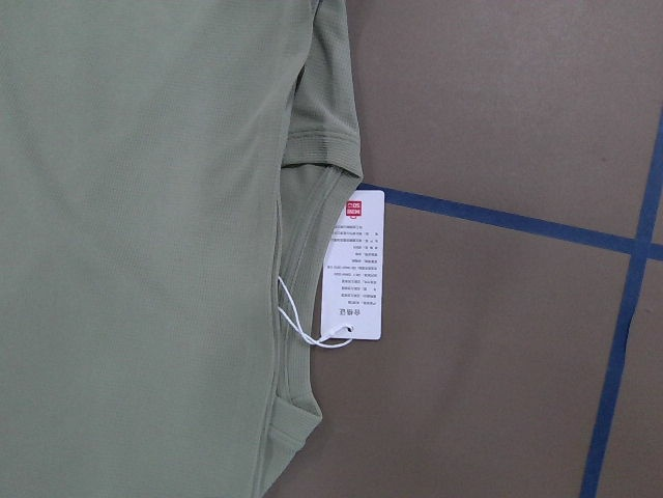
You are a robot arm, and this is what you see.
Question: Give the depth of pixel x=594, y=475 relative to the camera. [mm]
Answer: Estimated at 300 millimeters.

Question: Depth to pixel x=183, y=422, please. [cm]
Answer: Maybe 32.4 centimeters.

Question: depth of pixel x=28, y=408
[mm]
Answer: Close to 337 millimeters.

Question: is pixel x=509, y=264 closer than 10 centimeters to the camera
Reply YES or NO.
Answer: NO

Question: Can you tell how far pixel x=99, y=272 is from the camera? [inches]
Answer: I'd say 13.3 inches.

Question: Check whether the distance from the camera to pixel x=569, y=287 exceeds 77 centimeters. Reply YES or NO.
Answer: NO

